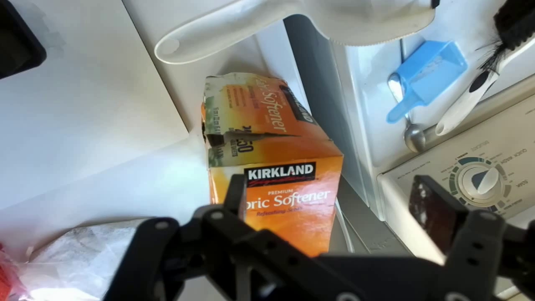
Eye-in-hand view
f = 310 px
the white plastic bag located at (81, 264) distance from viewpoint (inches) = 15.9
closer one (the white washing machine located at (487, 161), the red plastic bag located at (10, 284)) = red plastic bag
